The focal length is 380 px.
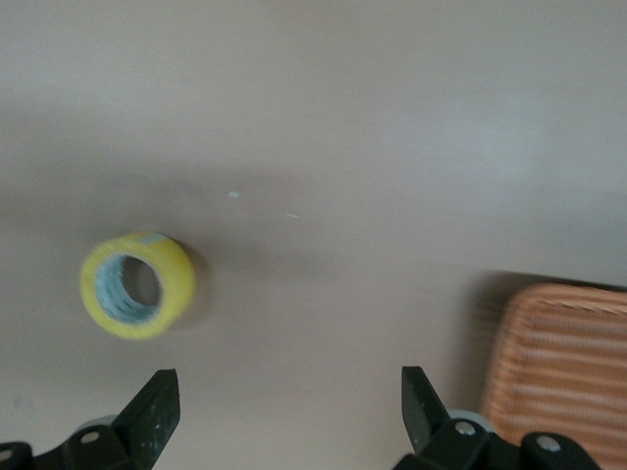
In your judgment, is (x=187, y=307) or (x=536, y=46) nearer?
(x=536, y=46)

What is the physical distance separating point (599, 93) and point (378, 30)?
22.4 cm

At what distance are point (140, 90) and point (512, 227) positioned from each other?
1.373 feet

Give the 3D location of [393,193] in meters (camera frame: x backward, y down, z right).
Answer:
(-0.400, -0.045, 0.081)

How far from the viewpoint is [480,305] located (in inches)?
16.22

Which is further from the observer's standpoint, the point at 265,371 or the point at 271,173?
the point at 265,371

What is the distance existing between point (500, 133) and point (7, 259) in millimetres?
567

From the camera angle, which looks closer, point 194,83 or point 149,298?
point 194,83

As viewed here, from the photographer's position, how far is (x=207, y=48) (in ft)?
1.271

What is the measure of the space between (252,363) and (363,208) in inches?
8.81

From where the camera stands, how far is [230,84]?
1.287ft

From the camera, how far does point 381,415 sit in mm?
444

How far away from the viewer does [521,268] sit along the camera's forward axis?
0.402 m

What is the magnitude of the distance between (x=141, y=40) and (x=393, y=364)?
44.4cm

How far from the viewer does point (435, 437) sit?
10.4 cm

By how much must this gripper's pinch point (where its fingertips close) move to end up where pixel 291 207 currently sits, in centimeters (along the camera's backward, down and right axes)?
(-24.6, -9.2, -1.6)

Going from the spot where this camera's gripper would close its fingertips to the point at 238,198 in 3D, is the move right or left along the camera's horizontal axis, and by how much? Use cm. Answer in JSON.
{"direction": "left", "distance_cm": 7.3}

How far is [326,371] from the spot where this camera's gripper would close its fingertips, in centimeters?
29.4

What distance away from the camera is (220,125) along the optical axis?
1.313ft

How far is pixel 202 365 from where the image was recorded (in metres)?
0.451

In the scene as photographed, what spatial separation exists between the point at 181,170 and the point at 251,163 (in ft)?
0.255

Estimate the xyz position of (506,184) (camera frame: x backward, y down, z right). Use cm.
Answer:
(-38.9, -5.4, 19.7)

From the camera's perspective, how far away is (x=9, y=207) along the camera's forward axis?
43.0 centimetres

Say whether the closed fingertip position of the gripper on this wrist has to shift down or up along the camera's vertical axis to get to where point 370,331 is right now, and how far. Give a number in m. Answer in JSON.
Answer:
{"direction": "down", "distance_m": 0.047}

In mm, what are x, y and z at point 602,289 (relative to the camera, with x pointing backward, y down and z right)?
(-400, 56, 304)
